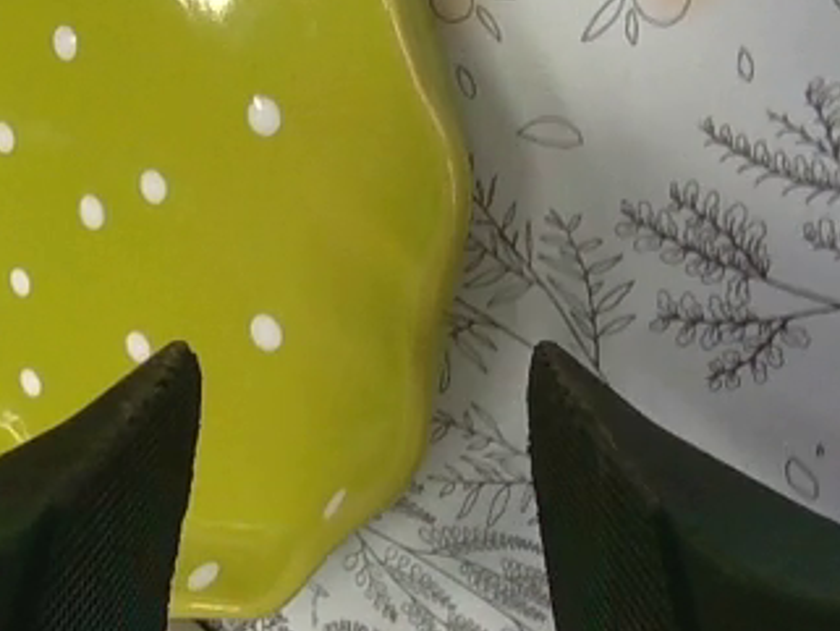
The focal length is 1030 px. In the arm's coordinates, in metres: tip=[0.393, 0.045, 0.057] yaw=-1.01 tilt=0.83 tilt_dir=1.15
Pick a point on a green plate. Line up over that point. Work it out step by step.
Green plate: at (116, 95)
Going straight down, the gripper lands at: (460, 310)
Gap right in the picture ≈ -0.082 m
Gap up in the picture ≈ 0.033 m
Picture right, in the arm's axes = (cos(yaw), sin(yaw)) = (cos(-1.01), sin(-1.01)) = (0.532, -0.847)
Picture up, in the arm's axes = (-sin(yaw), cos(yaw)) = (0.847, 0.532)
Move = gap right × picture right + gap up × picture up = -0.082 × (0.532, -0.847) + 0.033 × (0.847, 0.532) = (-0.016, 0.087) m
Target = tip + move = (0.393, 0.045) + (-0.016, 0.087) = (0.377, 0.132) m
Distance to move = √((-0.016)² + 0.087²) = 0.088 m
Lined up already (within 0.02 m)? 0.088 ≥ 0.02, so no
